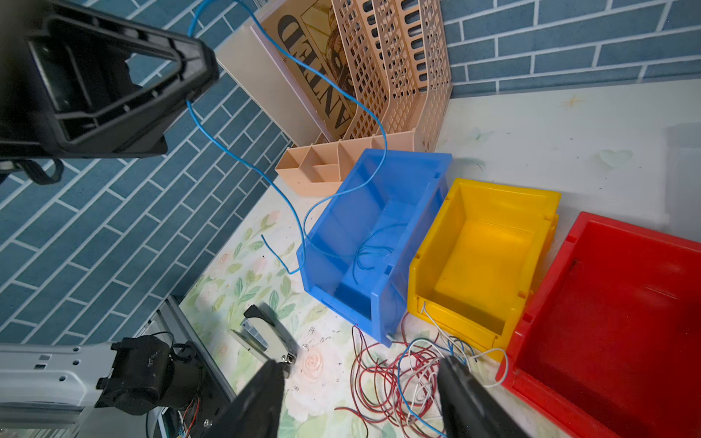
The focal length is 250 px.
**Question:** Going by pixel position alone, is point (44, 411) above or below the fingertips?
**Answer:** below

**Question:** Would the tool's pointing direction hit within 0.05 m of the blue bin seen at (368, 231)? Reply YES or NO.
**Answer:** NO

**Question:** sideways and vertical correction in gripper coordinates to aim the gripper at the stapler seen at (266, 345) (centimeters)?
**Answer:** left by 14.7 cm; down by 25.9 cm

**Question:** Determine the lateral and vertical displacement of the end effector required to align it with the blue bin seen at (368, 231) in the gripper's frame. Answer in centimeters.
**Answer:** right by 2.4 cm; down by 12.6 cm

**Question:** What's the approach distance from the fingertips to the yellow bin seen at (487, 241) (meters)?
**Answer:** approximately 0.252 m

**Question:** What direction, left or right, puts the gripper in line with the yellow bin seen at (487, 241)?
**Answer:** right

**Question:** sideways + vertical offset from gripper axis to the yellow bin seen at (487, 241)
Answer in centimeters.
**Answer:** right by 19.3 cm; down by 9.0 cm

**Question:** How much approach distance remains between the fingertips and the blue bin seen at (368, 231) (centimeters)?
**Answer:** approximately 34.6 cm

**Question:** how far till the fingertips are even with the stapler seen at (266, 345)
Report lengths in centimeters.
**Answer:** approximately 21.9 cm

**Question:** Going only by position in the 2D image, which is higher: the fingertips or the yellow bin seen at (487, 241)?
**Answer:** the yellow bin seen at (487, 241)

